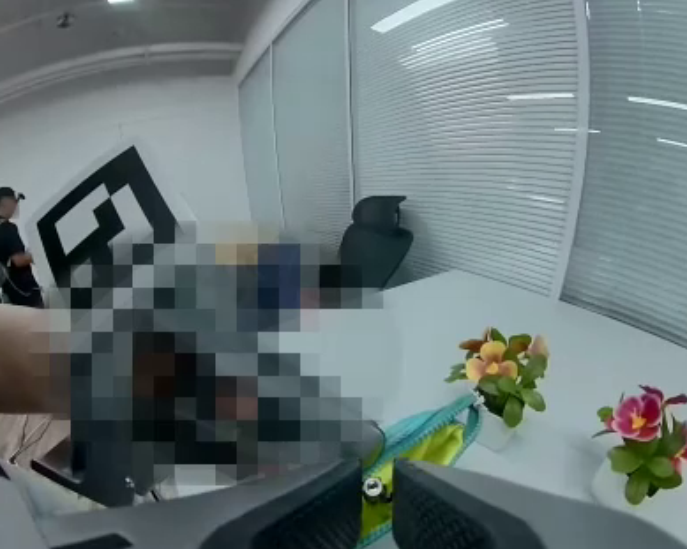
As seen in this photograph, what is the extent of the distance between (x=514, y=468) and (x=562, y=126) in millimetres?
867

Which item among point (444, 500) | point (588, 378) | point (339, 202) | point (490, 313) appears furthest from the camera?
point (339, 202)

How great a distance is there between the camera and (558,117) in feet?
1.944

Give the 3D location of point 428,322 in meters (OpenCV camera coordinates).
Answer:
(0.200, 0.109, 0.601)

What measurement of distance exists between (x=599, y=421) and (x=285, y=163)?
7.787ft

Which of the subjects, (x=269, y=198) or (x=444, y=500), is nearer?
(x=444, y=500)

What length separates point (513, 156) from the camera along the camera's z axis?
740 mm

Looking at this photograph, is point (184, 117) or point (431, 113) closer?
point (431, 113)

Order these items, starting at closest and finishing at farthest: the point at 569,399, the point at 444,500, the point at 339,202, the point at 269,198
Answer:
the point at 444,500
the point at 569,399
the point at 339,202
the point at 269,198

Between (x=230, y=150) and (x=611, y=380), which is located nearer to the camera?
(x=611, y=380)

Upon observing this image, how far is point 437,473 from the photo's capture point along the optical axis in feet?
0.239

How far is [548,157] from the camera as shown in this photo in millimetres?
648

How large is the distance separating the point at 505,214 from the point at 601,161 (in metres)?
0.334

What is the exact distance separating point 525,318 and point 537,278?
25.1 cm

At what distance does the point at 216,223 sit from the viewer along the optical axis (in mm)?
3135

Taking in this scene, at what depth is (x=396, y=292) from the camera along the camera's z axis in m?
0.803

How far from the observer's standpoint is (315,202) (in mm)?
1884

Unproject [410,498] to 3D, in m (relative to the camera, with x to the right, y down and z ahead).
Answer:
(0.022, 0.078, 0.070)

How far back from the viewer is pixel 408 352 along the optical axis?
1.619 feet

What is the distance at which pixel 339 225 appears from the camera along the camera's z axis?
167.8cm

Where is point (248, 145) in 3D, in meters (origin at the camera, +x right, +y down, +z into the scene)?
(-1.048, -1.428, 2.873)

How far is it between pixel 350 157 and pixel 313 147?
452 millimetres

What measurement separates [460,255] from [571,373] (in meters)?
0.669
